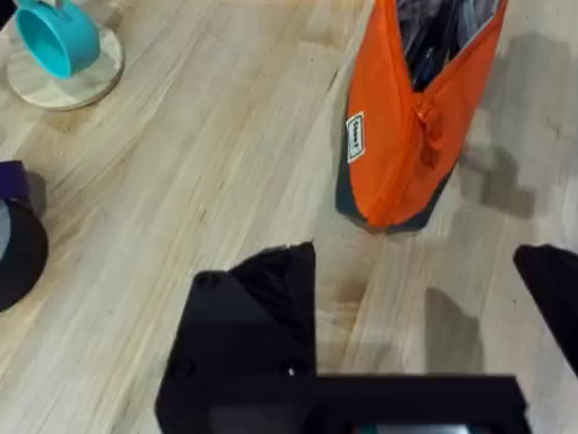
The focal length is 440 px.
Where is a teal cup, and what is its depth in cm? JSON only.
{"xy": [57, 29], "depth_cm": 31.8}
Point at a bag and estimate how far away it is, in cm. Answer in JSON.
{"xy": [434, 103], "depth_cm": 30.1}
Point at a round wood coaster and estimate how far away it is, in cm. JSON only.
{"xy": [57, 94], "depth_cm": 38.7}
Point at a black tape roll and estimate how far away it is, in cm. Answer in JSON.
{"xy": [3, 281], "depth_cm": 30.7}
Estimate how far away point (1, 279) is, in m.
0.304
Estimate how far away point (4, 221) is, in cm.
30.4
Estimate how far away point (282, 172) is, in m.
0.377
